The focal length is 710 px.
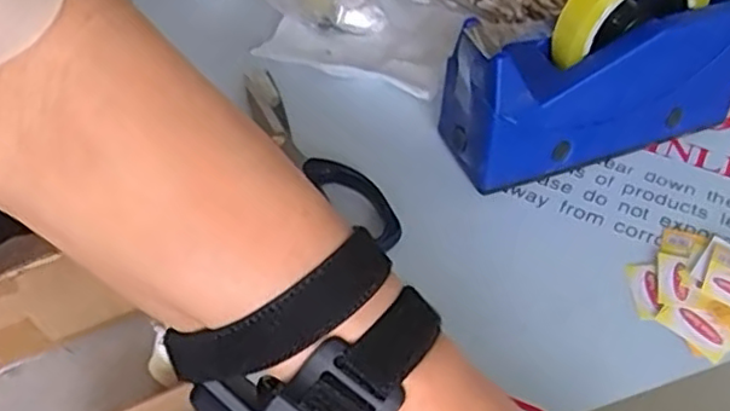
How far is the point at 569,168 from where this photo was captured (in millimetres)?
467

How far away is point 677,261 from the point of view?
0.41 metres

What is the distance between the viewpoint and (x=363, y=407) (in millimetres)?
247

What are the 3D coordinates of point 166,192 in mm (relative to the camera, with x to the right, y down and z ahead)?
(-59, -4, 231)

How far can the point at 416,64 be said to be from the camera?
54.3cm

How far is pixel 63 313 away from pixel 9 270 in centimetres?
9.4

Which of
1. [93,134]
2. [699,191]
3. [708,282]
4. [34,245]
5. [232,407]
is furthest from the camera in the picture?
[34,245]

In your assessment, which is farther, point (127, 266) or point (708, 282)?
point (708, 282)

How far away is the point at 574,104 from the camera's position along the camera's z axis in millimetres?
427

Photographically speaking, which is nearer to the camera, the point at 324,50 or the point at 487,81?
the point at 487,81

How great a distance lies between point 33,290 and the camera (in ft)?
2.75

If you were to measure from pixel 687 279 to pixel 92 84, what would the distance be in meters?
0.33

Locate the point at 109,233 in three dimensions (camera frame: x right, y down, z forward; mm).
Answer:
(-78, 9, 238)

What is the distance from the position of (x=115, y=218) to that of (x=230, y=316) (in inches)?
1.86

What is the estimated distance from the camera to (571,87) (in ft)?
1.35

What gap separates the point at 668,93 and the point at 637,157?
0.05 metres

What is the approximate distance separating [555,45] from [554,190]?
0.10m

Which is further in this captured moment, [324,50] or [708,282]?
[324,50]

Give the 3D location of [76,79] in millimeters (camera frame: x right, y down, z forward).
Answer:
(-84, -37, 229)

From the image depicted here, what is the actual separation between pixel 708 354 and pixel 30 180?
0.33 meters

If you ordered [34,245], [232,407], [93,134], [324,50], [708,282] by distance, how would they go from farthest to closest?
[34,245] > [324,50] > [708,282] > [232,407] > [93,134]

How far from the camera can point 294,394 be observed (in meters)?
0.26

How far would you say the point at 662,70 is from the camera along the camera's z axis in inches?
17.14
